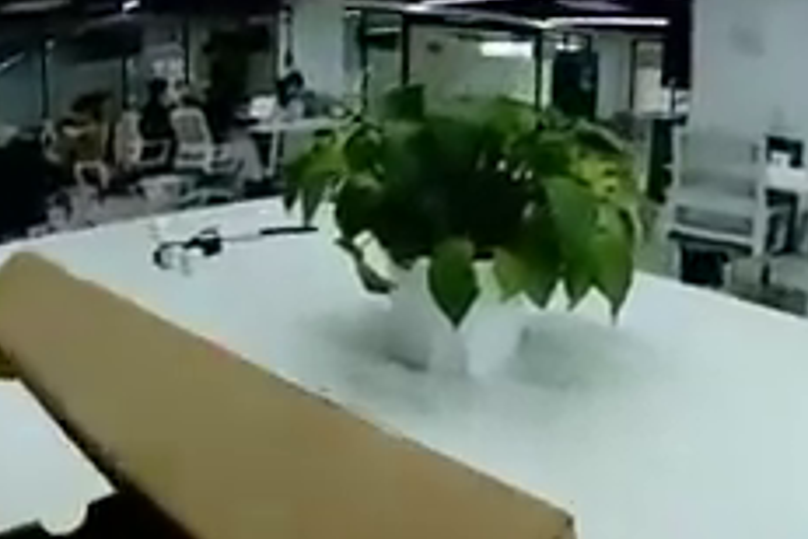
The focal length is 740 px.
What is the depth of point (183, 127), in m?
5.178
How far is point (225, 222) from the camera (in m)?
1.561
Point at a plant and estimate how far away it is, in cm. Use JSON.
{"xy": [508, 183], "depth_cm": 65.0}
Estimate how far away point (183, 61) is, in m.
5.871
